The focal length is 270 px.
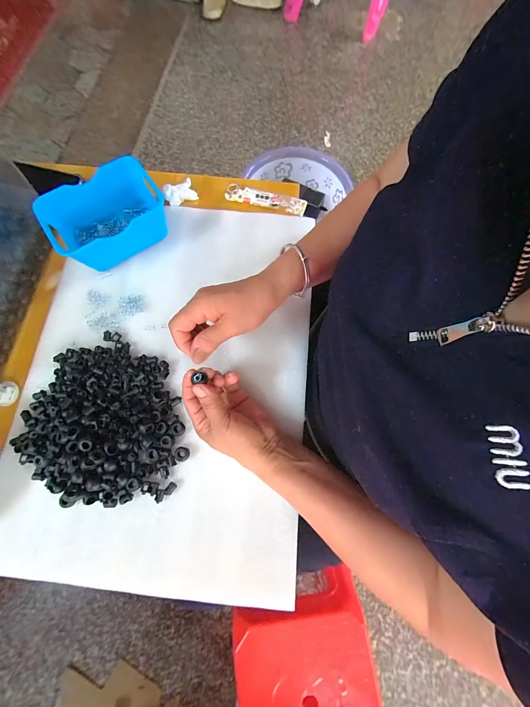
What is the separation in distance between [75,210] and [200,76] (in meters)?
1.336

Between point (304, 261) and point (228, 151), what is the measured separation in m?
1.100

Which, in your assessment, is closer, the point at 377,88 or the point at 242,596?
the point at 242,596

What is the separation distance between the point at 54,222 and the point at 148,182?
13.8cm

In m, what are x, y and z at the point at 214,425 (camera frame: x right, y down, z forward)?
(-0.055, 0.078, 0.289)

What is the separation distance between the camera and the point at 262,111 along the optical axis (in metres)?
1.186

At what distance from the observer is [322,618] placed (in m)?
0.493

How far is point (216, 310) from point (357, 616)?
61.7cm

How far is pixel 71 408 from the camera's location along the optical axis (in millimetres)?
328

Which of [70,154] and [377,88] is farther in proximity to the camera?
[377,88]

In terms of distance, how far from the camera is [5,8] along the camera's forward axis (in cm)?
119.3

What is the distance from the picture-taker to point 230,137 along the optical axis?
3.666ft

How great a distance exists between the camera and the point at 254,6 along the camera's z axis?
1232mm

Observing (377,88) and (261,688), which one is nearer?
(261,688)

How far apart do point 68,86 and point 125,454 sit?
1632 millimetres

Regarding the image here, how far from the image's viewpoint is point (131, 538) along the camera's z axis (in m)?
0.302

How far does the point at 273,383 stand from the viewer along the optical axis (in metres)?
0.362

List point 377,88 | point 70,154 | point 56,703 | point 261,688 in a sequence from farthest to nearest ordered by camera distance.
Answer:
point 377,88, point 70,154, point 56,703, point 261,688

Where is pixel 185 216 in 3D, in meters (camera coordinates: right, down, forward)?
(-0.127, -0.218, 0.426)

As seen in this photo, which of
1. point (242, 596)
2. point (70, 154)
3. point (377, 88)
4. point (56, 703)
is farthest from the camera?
point (377, 88)

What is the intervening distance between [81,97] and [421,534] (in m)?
1.785

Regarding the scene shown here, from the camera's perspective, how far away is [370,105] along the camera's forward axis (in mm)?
1190

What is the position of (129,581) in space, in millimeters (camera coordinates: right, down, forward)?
(-144, 243, 285)
